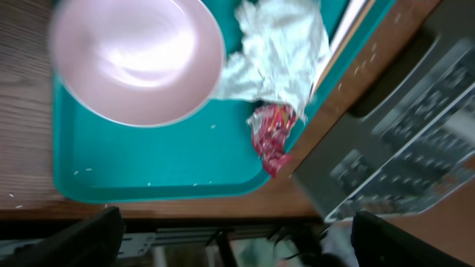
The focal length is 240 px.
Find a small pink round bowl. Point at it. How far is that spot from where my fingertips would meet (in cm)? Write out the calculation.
Where the fingertips would meet: at (235, 219), depth ≈ 9.5 cm
Small pink round bowl: at (137, 48), depth ≈ 21.2 cm
Forward = object depth - fingertip depth = 21.2 - 9.5 = 11.7 cm
Right of the fingertips ≈ -8.8 cm
Down from the fingertips ≈ -10.9 cm
Total distance = √(forward² + right² + down²) = √(11.7² + (-8.8)² + (-10.9)²) = 18.3 cm
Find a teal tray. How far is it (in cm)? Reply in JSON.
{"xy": [188, 159], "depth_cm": 33.2}
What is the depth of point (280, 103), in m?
0.283
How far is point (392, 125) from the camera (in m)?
0.347
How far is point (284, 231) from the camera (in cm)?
60.3
